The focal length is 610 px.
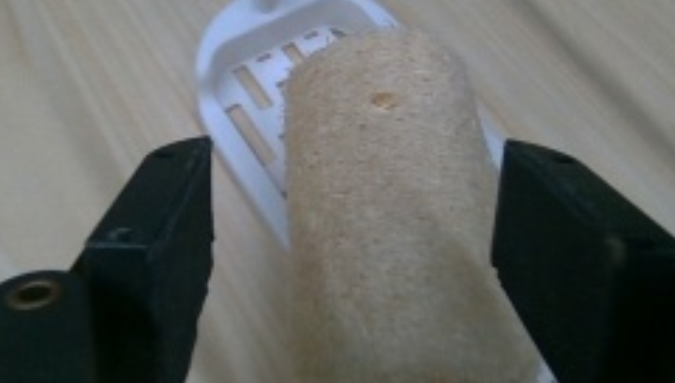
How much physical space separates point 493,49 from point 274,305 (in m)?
0.117

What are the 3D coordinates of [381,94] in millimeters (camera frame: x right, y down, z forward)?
(10, -23, 144)

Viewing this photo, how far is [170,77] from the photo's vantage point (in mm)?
184

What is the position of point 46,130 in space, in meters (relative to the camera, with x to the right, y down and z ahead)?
(-0.085, -0.017, 0.171)

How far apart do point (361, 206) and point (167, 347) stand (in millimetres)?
67

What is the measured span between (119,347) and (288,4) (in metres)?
0.137

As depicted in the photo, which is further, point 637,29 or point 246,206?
point 637,29

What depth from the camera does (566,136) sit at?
202 mm

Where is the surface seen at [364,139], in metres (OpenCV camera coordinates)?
(0.006, -0.012, 0.141)

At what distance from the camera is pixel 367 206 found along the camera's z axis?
0.441 ft

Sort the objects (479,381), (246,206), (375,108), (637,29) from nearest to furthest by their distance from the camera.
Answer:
(479,381), (375,108), (246,206), (637,29)

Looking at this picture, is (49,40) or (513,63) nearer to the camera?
(49,40)

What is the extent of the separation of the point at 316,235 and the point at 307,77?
0.136 ft

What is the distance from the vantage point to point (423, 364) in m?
0.126

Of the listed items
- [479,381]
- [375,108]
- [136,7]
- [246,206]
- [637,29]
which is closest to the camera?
[479,381]

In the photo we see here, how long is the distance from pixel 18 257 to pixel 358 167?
93 millimetres

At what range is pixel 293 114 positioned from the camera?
152 mm

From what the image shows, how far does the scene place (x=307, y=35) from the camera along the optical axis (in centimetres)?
19.7

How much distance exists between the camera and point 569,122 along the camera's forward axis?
205 millimetres

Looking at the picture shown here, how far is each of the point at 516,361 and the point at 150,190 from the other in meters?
0.069

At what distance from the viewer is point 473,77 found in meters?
0.205

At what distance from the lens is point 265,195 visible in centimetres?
17.2
